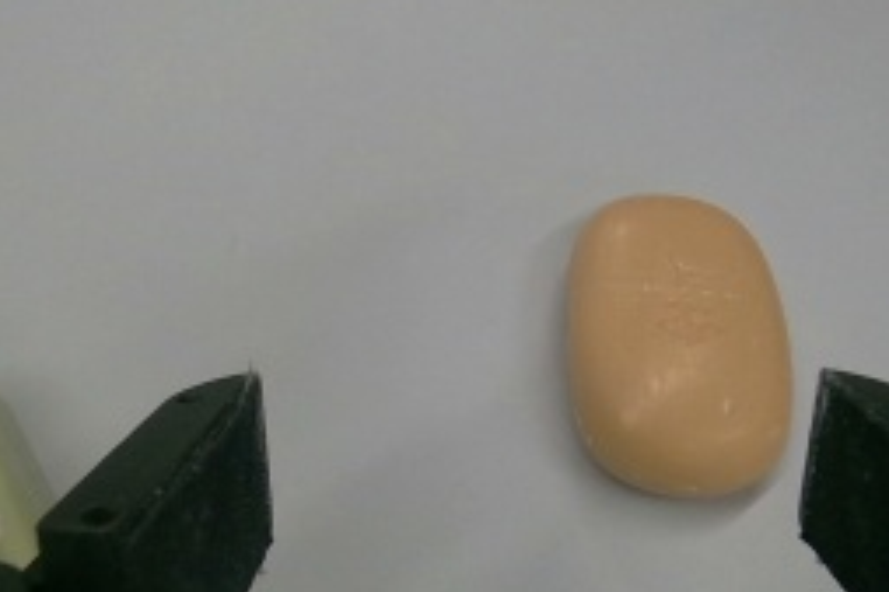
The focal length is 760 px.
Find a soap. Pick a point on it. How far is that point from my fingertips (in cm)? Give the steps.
Where the fingertips would meet: pixel (523, 425), depth ≈ 11.4 cm
Soap: pixel (677, 327), depth ≈ 18.9 cm
Ahead = object depth − fingertip depth = 18.9 − 11.4 = 7.5 cm
Right of the fingertips ≈ 4.5 cm
Down from the fingertips ≈ -1.9 cm
Straight-line distance = √(ahead² + right² + down²) = √(7.5² + 4.5² + (-1.9)²) = 9.0 cm
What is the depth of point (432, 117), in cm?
26.2
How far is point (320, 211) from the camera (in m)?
0.24
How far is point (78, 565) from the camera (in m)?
0.06
